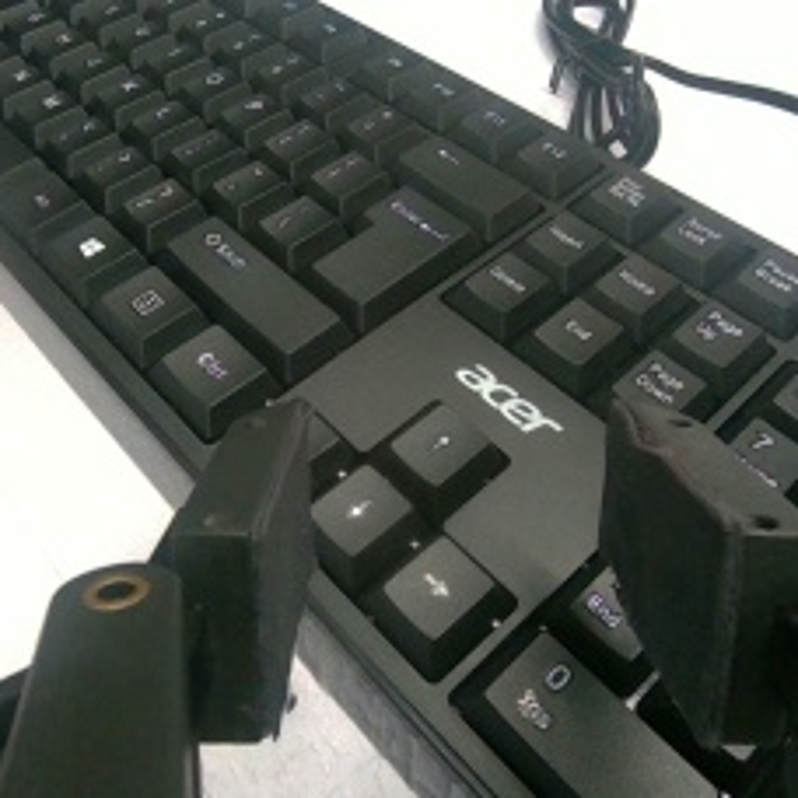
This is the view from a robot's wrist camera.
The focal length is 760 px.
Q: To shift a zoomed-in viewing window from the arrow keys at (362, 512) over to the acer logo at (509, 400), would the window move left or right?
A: Right.
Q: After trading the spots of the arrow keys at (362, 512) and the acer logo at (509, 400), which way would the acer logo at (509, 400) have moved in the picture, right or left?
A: Left.
